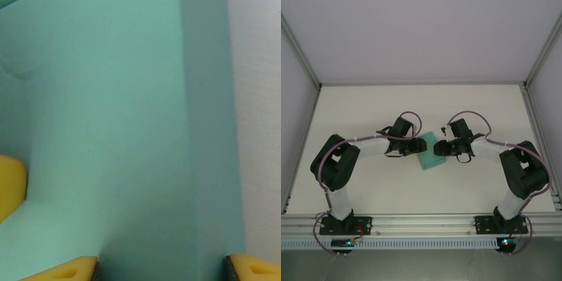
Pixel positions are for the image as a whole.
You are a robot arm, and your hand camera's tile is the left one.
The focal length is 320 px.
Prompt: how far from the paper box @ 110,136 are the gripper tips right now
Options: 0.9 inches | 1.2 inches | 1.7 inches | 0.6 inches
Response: 1.7 inches

